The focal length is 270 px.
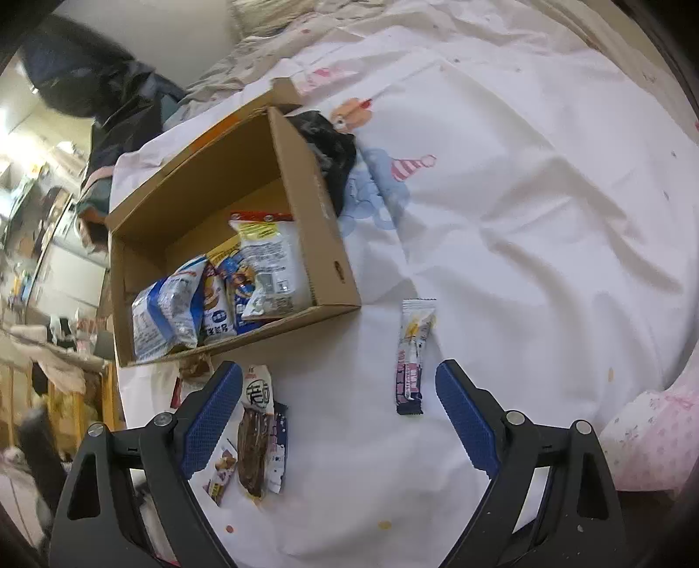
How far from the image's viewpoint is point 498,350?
17.1 centimetres

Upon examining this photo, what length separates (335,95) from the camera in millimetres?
387

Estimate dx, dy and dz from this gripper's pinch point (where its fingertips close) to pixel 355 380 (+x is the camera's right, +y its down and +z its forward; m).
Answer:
(0.013, 0.039, 0.087)

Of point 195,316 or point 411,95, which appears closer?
point 195,316

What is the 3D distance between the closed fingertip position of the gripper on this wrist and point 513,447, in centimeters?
9.0

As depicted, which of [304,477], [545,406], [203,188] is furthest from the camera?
[203,188]

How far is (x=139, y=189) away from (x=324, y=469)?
468mm

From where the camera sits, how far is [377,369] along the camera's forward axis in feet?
0.70

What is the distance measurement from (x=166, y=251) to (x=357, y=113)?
1.184ft

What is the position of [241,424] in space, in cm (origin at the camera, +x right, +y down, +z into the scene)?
(-9.6, 13.3, 23.1)

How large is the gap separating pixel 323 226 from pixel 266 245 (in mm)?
51

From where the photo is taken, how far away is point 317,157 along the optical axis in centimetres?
27.5

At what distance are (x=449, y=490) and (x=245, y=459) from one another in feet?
0.60

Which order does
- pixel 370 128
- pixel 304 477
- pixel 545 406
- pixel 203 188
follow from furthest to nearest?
pixel 370 128
pixel 203 188
pixel 304 477
pixel 545 406

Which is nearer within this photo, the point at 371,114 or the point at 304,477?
the point at 304,477

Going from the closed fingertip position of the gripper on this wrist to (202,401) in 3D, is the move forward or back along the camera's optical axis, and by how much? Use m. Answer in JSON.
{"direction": "back", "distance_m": 0.049}

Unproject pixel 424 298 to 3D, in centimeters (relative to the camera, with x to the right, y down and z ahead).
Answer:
(7.0, 0.6, 21.0)

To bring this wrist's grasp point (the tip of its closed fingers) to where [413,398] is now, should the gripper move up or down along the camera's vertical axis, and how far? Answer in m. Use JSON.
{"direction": "down", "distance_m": 0.043}

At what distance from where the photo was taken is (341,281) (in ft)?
0.69

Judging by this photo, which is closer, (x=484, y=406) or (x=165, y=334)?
(x=484, y=406)

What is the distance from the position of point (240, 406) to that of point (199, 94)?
42.33 inches

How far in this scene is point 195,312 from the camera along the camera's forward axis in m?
0.25

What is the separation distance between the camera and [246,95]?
59.5 cm

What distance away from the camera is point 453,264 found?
0.686 ft

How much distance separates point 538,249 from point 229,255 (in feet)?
0.95

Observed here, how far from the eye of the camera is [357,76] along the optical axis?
370 mm

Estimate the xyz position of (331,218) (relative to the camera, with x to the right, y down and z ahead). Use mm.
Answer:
(-6, -69, 249)
